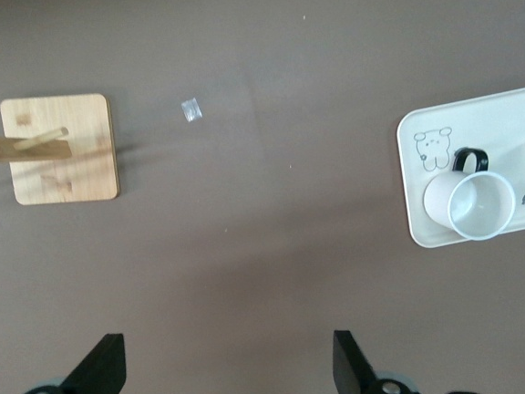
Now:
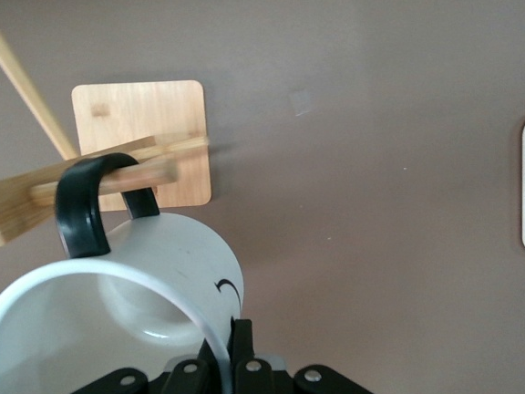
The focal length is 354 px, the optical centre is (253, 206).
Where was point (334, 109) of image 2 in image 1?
[221, 115]
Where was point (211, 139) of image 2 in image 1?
[117, 142]
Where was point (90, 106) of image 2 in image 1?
[15, 116]
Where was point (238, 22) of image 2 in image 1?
[134, 45]
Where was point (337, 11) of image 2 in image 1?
[217, 33]
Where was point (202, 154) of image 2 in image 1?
[108, 155]
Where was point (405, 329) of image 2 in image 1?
[305, 317]
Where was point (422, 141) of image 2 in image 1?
[303, 141]
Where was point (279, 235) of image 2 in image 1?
[180, 227]
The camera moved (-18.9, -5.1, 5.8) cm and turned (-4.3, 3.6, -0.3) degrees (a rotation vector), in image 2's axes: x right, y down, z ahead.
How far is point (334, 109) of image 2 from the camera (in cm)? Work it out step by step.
In image 1: (221, 115)
Lens distortion: small
Corrected for the turn = (221, 115) rotated by (4.3, -3.6, 0.3) degrees = (198, 85)
Shift in x = 198 − 334 = -136 px
Pixels from centre = 198 − 253 = -55 px
Depth = (focal length × move right − pixels from centre × move ahead) / shift = (354 × (-18.9) − (-55) × 5.8) / (-136) = (-6690.6 − (-319)) / (-136) = -6371.6 / (-136) = 46.9 cm
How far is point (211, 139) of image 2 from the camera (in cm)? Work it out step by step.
In image 1: (117, 142)
Lens distortion: small
Corrected for the turn = (117, 142) rotated by (4.3, -3.6, 0.3) degrees = (89, 111)
Shift in x = 89 − 211 = -122 px
Pixels from centre = 89 − 253 = -164 px
Depth = (focal length × move right − pixels from centre × move ahead) / shift = (354 × (-18.9) − (-164) × 5.8) / (-122) = (-6690.6 − (-951.2)) / (-122) = -5739.4 / (-122) = 47.0 cm
